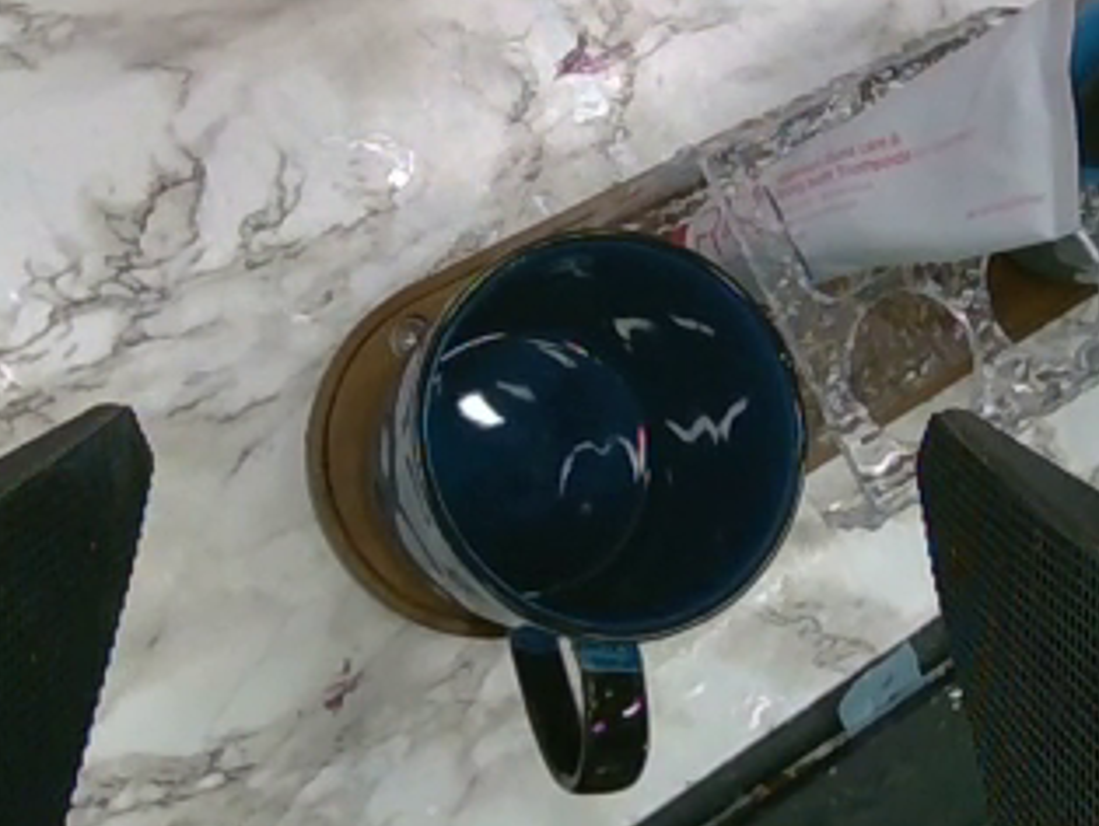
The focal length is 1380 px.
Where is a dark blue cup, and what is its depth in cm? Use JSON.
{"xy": [593, 449], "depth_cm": 36.9}
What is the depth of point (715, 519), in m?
0.32
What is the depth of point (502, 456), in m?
0.36
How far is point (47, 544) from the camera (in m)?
0.12
